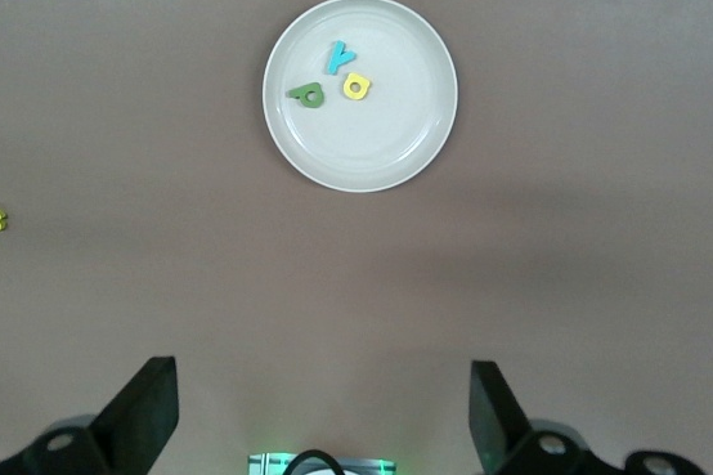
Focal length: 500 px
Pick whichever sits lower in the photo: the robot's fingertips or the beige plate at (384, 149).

the robot's fingertips

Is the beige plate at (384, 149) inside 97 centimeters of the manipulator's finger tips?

yes

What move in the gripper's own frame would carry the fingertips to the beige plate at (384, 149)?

right 4.0 centimeters, up 5.9 centimeters, forward 38.7 centimeters

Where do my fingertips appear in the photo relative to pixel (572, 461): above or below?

above

